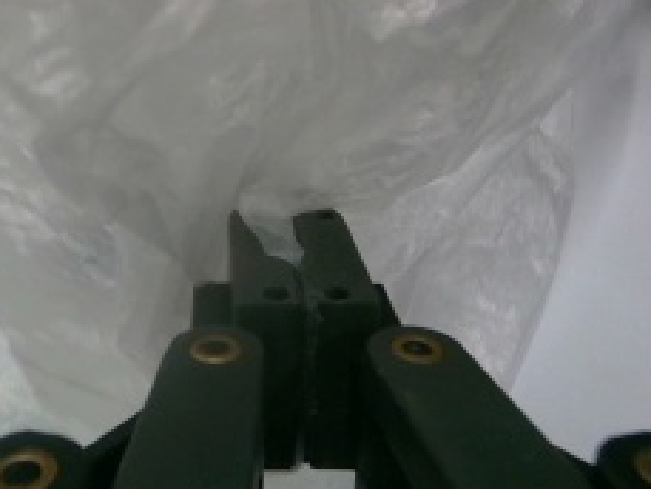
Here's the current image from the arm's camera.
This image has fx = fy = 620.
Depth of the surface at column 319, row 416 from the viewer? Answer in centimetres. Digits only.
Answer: 8.3
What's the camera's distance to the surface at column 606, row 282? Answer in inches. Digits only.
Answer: 9.4
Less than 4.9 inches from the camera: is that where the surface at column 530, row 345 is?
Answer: No.
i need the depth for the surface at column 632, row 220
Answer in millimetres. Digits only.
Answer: 264
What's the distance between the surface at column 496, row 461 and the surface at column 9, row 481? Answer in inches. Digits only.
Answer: 1.7
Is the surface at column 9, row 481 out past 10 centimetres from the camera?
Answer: No.
